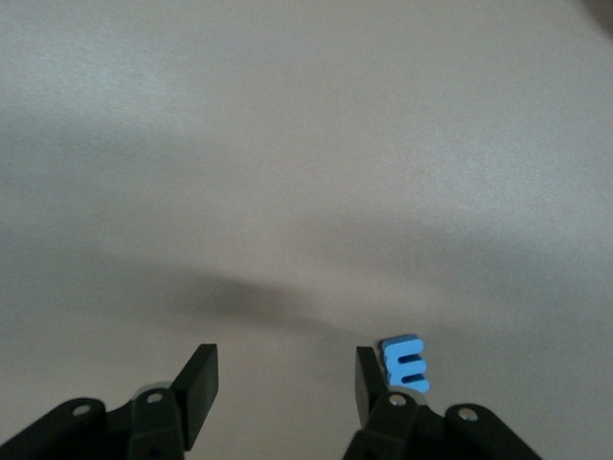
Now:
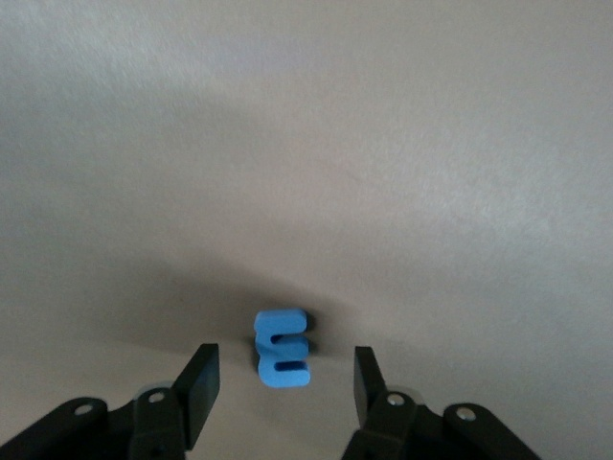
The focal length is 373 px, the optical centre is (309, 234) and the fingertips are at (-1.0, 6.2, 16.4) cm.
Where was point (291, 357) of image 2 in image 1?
[414, 372]
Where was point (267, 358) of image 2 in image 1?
[396, 374]
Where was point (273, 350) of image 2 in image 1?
[400, 367]
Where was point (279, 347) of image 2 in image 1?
[404, 365]
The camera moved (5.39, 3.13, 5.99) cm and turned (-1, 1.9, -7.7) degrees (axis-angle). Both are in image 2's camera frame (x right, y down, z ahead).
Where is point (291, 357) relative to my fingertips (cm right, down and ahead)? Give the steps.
Match in image 1: (414, 372)
Lens distortion: small
Without the rotation = (414, 372) rotated by (1, -1.9, 7.7) degrees = (382, 375)
Shift in x = 382 - 291 = 91 px
Pixels from centre = 382 - 309 = 73 px
Depth = (focal length * move right - pixels from centre * move ahead) / shift = (373 * 5.39 - 73 * 5.99) / 91 = (2010.47 - 437.27) / 91 = 1573.2 / 91 = 17.3 cm
Right of the camera = (x - centre x) * depth / focal length = (291 - 309) * 17.3 / 373 = -0.8 cm
Down from the camera = (y - centre y) * depth / focal length = (357 - 234) * 17.3 / 373 = 5.7 cm
Offset = (right, down, depth) - fingertips = (-0.8, 5.7, 17.3) - (-1.0, 6.2, 16.4) = (0.2, -0.5, 0.9) cm
Would the fingertips close on that exact spot? maybe
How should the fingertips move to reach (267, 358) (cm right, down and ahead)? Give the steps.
Match in image 1: (396, 374)
Lens distortion: small
Without the rotation = (396, 374) rotated by (1, -1.9, 7.7) degrees = (364, 375)
Shift in x = 364 - 267 = 97 px
Pixels from centre = 364 - 309 = 55 px
Depth = (focal length * move right - pixels from centre * move ahead) / shift = (373 * 5.39 - 55 * 5.99) / 97 = (2010.47 - 329.45) / 97 = 1681.02 / 97 = 17.3 cm
Right of the camera = (x - centre x) * depth / focal length = (267 - 309) * 17.3 / 373 = -1.9 cm
Down from the camera = (y - centre y) * depth / focal length = (358 - 234) * 17.3 / 373 = 5.8 cm
Offset = (right, down, depth) - fingertips = (-1.9, 5.8, 17.3) - (-1.0, 6.2, 16.4) = (-0.9, -0.4, 0.9) cm
Would the fingertips close on that exact spot? maybe
